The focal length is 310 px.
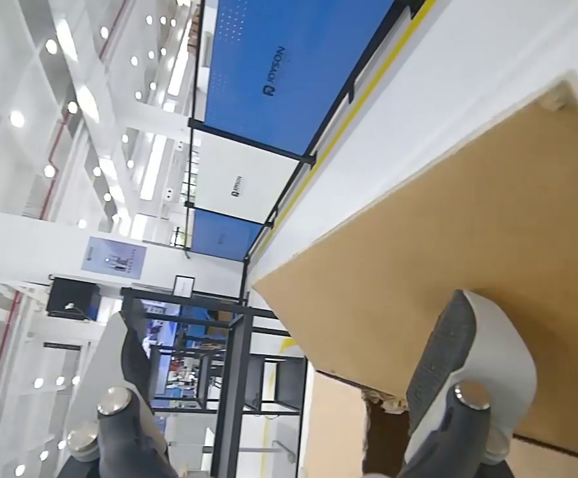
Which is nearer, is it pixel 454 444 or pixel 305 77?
pixel 454 444

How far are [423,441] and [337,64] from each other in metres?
2.472

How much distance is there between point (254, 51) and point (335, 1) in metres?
0.595

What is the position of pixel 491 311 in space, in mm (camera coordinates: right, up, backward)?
(55, -20, -82)

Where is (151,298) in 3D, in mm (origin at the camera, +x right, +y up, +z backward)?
(-363, -162, -817)

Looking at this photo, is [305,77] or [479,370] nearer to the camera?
[479,370]

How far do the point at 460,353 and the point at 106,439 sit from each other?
0.279 ft

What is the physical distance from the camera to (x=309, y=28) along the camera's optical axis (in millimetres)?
2021

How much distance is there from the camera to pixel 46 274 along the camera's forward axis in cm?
331.2

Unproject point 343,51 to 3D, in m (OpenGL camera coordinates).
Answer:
(0.340, 1.191, -2.121)

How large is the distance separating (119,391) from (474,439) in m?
0.083

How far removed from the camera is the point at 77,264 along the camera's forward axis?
340.7 cm

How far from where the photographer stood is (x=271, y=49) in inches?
84.99

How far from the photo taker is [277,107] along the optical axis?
101.54 inches

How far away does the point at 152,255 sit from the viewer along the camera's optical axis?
3.638 meters

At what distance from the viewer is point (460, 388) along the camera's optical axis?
0.223ft

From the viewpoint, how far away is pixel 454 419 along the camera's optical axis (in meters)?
0.064

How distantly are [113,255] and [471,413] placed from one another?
3.997 metres

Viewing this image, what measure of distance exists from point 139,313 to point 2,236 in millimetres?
3511

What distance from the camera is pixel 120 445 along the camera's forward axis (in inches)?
2.44
